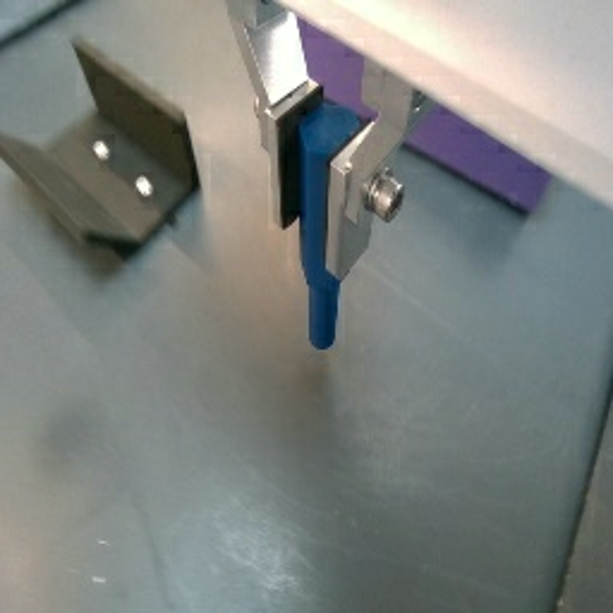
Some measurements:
### what is distance of the point at (168, 508) to the camera
Roughly is fine.
19 cm

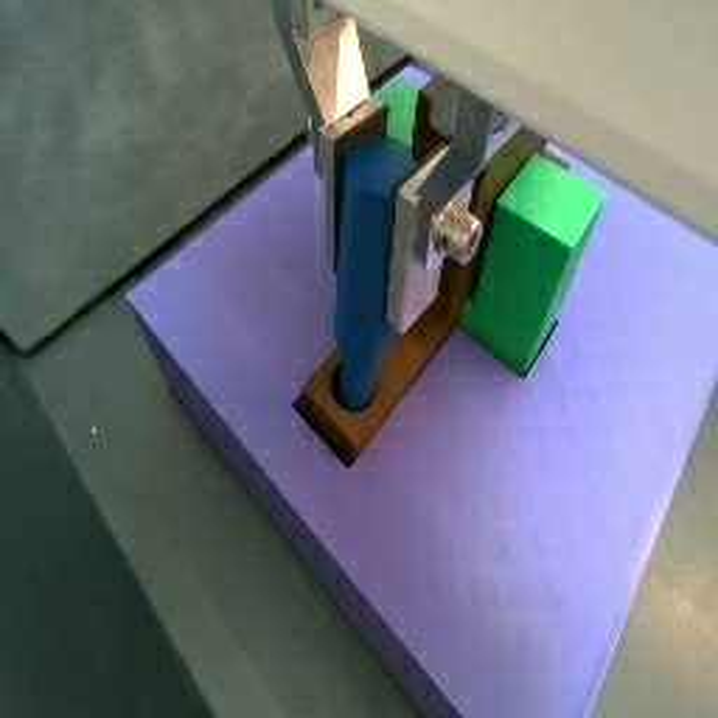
### what is distance of the point at (489, 169) to the camera
Roughly is fine.
15 cm

